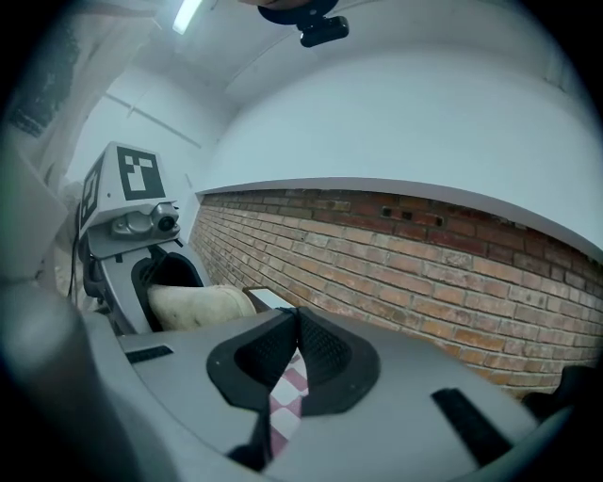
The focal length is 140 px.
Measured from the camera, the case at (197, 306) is seven centimetres away.
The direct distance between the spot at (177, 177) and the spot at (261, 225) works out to one hundred seventy-seven centimetres.
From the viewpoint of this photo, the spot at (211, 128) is one hundred sixty-five centimetres away.
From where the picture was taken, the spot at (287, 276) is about sixty-seven centimetres away.
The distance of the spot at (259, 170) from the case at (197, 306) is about eighty-eight centimetres.
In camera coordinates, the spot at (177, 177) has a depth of one hundred fifty centimetres.
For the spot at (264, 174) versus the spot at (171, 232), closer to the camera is the spot at (171, 232).
